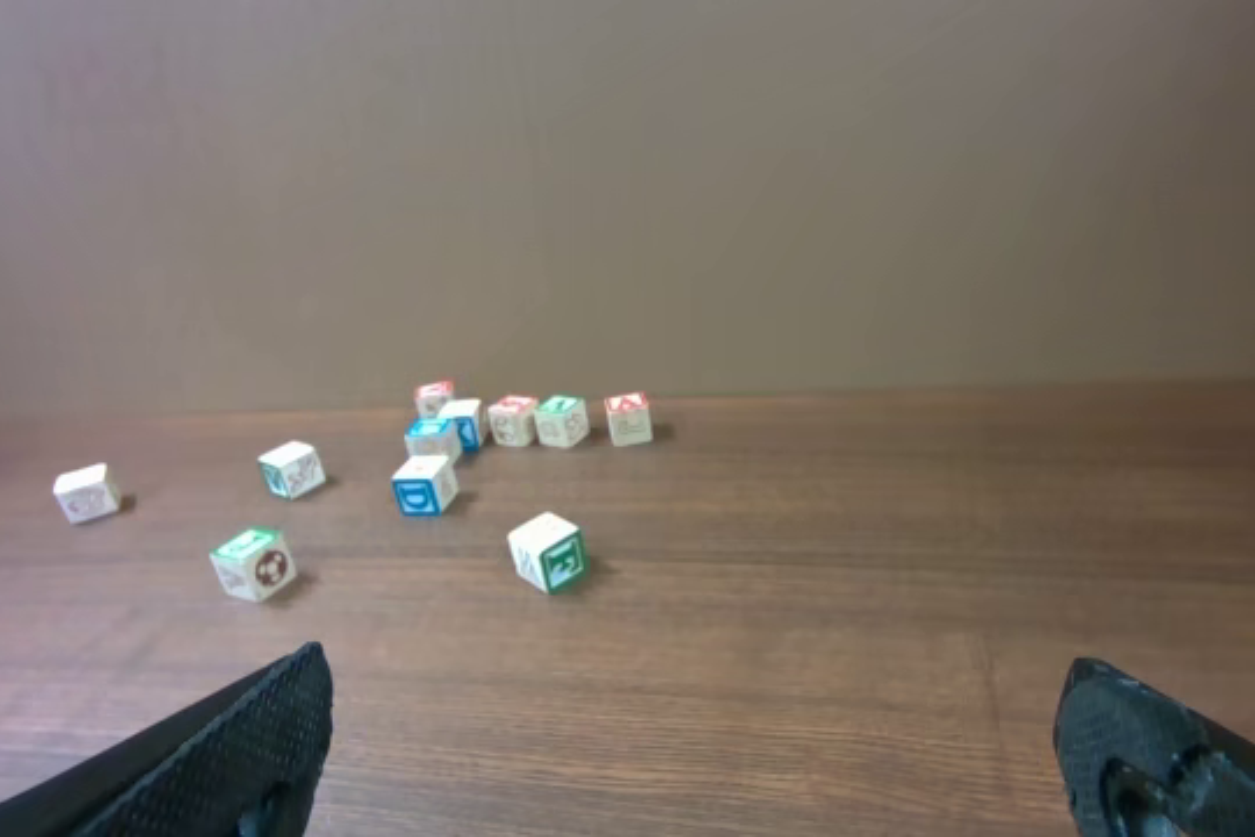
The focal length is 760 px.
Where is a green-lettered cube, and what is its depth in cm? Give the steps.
Position in the image: (549, 554)
Opposite edges: (517, 571), (580, 535)
Size in the image = √((580 - 517)² + (571 - 535)²) = 73 px
Physical size ≈ 4.2 cm
Distance from the camera = focal length · physical size / size in the image = 760 · 4.2 / 73 = 43.7 cm
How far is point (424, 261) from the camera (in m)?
0.63
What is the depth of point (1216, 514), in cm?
42.2
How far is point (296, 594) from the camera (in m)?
0.44
